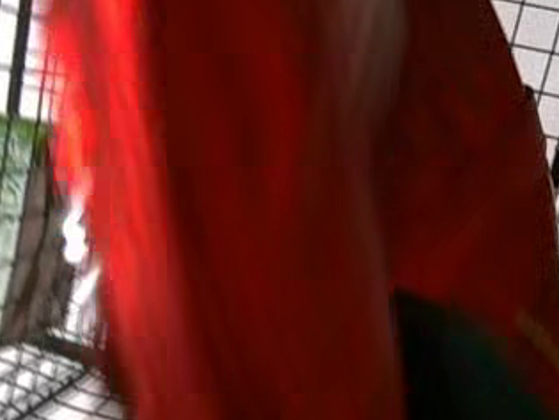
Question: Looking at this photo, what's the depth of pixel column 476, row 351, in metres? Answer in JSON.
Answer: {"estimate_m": 0.076}

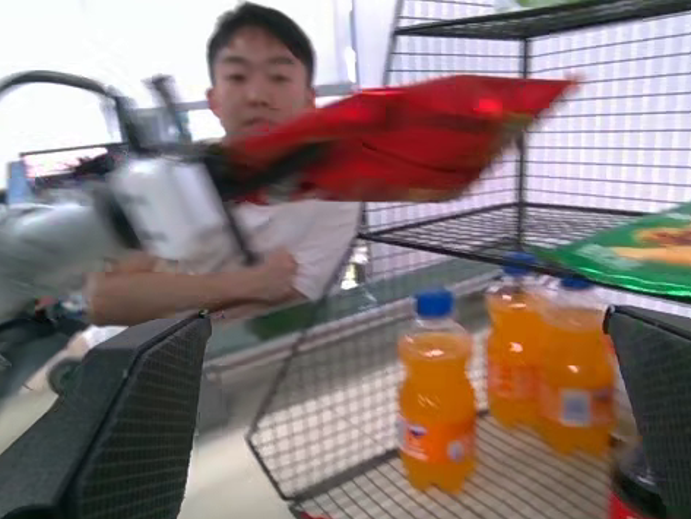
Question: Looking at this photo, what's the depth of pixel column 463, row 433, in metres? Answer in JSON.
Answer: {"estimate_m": 0.415}

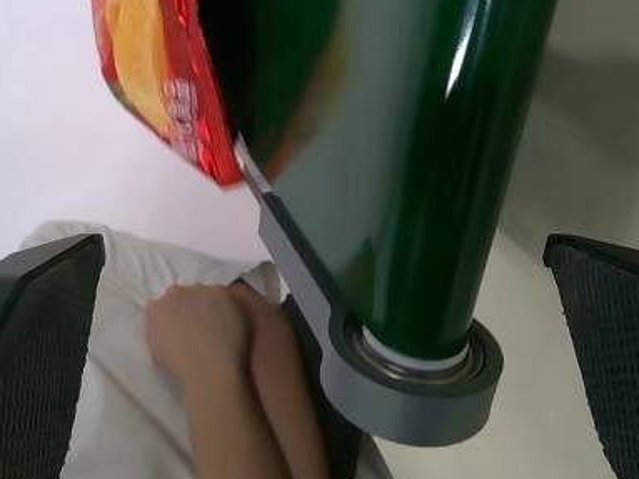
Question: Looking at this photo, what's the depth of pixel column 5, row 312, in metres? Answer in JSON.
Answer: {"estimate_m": 0.069}

